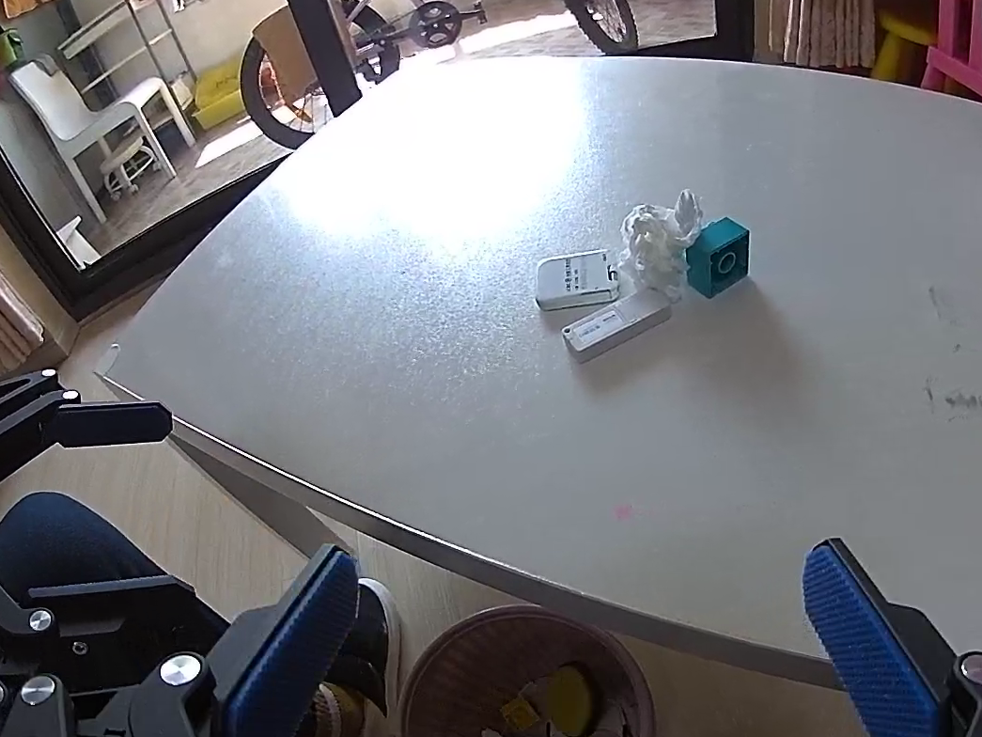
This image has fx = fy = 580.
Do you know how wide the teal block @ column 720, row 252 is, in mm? approx. 42mm
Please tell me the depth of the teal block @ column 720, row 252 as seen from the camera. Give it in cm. approx. 29.2cm
